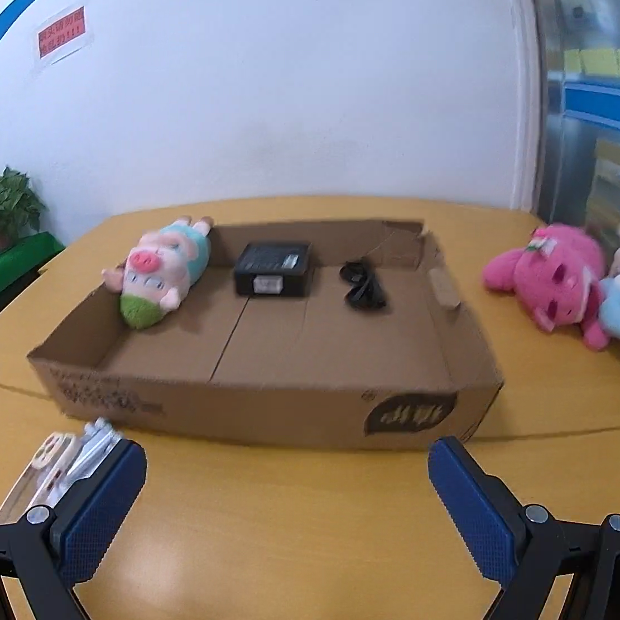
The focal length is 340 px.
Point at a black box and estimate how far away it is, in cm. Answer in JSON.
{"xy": [274, 268], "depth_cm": 45.8}
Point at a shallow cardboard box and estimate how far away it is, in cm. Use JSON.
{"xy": [230, 405], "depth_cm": 26.0}
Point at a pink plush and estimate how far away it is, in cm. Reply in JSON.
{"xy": [553, 282], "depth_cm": 34.1}
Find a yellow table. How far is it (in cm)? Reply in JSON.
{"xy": [286, 539], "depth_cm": 23.0}
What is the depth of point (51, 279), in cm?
66.4
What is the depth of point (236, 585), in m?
0.201
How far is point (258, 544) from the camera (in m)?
0.228
